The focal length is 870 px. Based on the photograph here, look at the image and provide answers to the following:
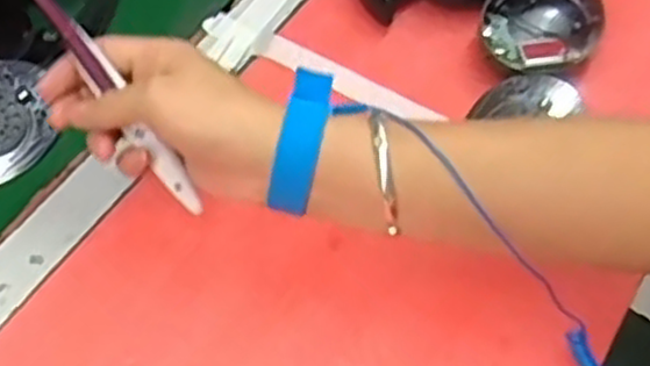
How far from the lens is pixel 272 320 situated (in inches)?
17.99

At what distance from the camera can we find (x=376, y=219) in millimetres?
417

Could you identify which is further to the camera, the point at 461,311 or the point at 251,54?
the point at 251,54

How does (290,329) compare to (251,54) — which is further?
(251,54)

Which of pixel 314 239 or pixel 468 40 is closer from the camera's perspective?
pixel 314 239

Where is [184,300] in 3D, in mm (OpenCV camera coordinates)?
(-75, 62, 460)

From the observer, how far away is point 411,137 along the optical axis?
0.406 metres

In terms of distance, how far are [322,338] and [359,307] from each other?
0.027 m

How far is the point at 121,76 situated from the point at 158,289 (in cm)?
11.6

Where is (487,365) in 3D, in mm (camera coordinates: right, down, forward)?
(83, 93, 452)

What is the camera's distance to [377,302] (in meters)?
0.469

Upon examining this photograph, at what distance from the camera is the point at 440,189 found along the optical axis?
0.407m

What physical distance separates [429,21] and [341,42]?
61 millimetres

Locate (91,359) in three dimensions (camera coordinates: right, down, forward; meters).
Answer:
(-0.119, 0.090, 0.441)

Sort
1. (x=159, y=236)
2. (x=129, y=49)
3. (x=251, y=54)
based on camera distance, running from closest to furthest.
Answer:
(x=129, y=49)
(x=159, y=236)
(x=251, y=54)

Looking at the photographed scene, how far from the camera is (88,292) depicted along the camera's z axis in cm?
46.3

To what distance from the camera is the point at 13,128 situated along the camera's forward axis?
1.677ft

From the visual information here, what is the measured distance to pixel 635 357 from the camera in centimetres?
48.3

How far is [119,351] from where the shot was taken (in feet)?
1.456

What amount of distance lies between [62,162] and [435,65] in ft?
0.799

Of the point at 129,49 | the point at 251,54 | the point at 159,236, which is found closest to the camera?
the point at 129,49

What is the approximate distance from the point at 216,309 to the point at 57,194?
11.9 centimetres

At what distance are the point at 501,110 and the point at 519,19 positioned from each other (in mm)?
84
